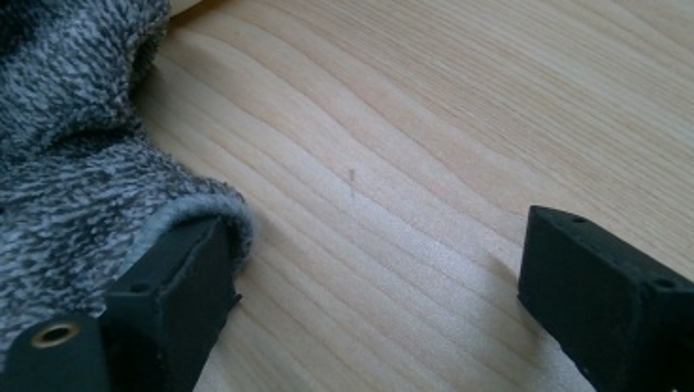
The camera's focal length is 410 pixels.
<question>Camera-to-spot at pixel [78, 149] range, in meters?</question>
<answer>Approx. 0.097 m.</answer>
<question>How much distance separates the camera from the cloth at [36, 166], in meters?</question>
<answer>Approx. 0.093 m.</answer>
